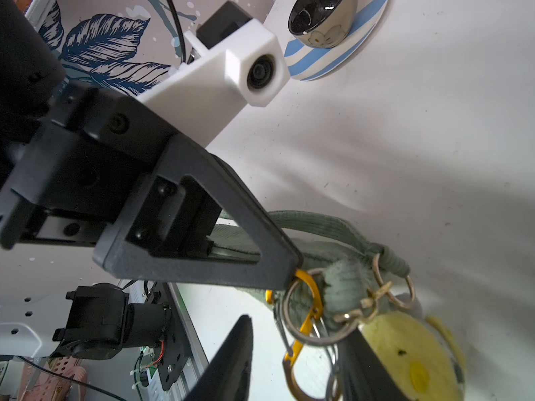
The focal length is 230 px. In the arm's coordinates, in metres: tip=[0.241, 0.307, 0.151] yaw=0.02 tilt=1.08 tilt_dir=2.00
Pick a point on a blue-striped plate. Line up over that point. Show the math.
Blue-striped plate: at (308, 61)
Going straight down, the gripper lands at: (294, 326)
Offset right in the image ≈ -0.062 m (measured parallel to the ground, though from here the point appears right of the landing spot)
Offset up in the image ≈ 0.377 m
Image right, in the arm's axes = (cos(yaw), sin(yaw)) = (cos(0.02), sin(0.02)) = (1.000, 0.020)
Image up, in the arm's axes = (-sin(yaw), cos(yaw)) = (-0.020, 1.000)
Move = offset right · image right + offset up · image up = -0.062 · (1.000, 0.020) + 0.377 · (-0.020, 1.000) = (-0.070, 0.376) m
Goal = tip + move = (0.241, 0.307) + (-0.070, 0.376) = (0.171, 0.683) m
Length of the move = √((-0.070)² + 0.376²) = 0.382 m
Already lined up (within 0.02 m)? 0.382 ≥ 0.02, so no
